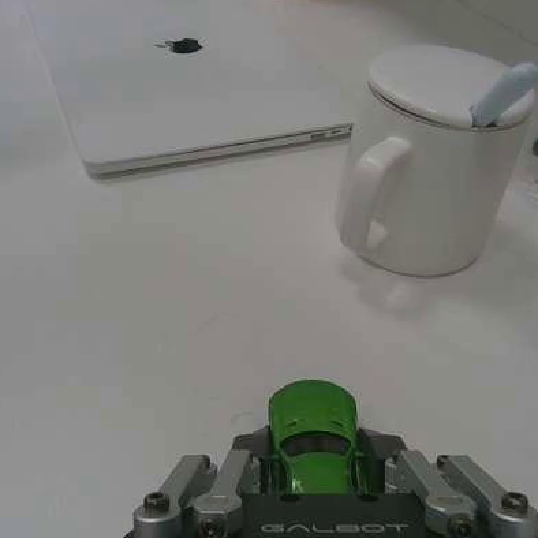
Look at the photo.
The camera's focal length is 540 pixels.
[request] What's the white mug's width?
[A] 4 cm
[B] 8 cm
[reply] B
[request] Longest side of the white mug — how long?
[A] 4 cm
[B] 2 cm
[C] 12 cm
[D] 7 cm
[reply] C
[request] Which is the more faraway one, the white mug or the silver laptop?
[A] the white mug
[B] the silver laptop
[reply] B
